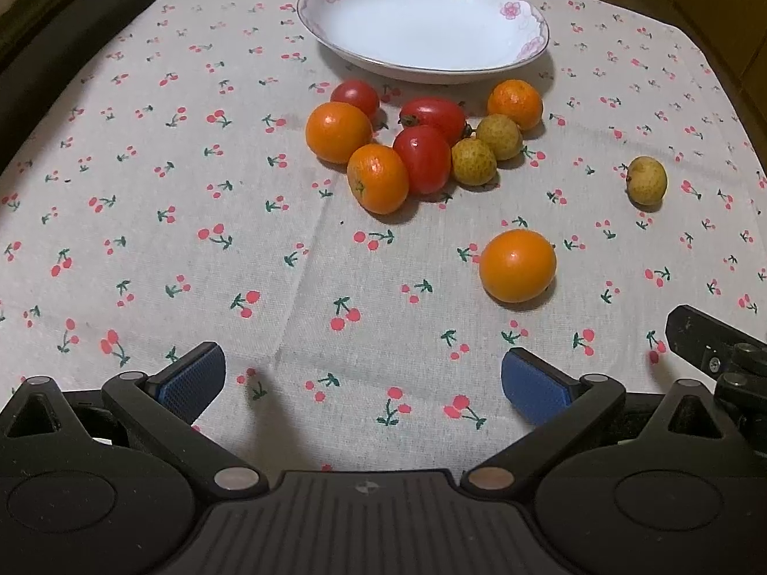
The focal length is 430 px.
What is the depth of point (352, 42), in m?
0.288
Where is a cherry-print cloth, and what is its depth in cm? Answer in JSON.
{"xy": [166, 213], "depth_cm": 21.7}
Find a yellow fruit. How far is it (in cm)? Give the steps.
Pixel: (471, 158)
Edges: (473, 138), (473, 185)
Size in the image = 185 - 138 = 47 px
Real size: about 2.5 cm
Depth = focal length * real size / size in the image = 430 * 2.5 / 47 = 22.9 cm
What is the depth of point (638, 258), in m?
0.209
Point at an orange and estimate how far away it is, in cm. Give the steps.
Pixel: (337, 127)
Edges: (313, 151), (358, 109)
Size in the image = sqrt((358 - 313)^2 + (151 - 109)^2) = 62 px
Real size: about 3.3 cm
Depth = focal length * real size / size in the image = 430 * 3.3 / 62 = 22.9 cm
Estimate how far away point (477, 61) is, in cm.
28.6
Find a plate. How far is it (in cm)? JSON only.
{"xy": [426, 22], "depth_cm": 31.1}
